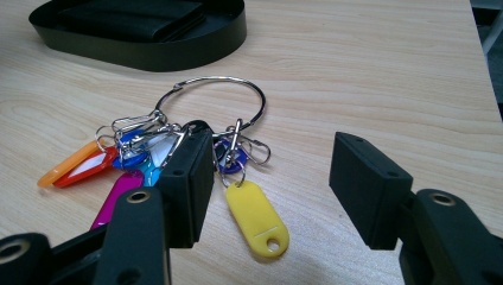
If the camera may only move in a straight line, which of the yellow tag @ 265,229 or the black wallet @ 144,20 is the shorter trip to bump? the yellow tag
If the camera had to dodge the black wallet @ 144,20, which way should it dodge, left or right? right
So that the arms' paths don't cross, which object should the left-hand arm in the image handle, the black wallet @ 144,20 or the yellow tag @ 265,229? the black wallet
